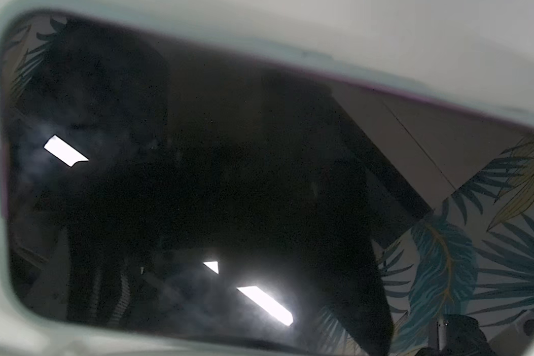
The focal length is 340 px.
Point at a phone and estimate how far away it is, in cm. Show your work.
Location: (248, 192)
Edge pixels: (259, 349), (328, 57)
Apparent size = √((328 - 259)² + (349 - 57)²) = 300 px
True size ≈ 7.7 cm
Depth = focal length × true size / apparent size = 340 × 7.7 / 300 = 8.7 cm
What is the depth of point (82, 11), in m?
0.069
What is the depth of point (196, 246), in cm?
8.8
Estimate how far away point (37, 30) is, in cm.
7.0
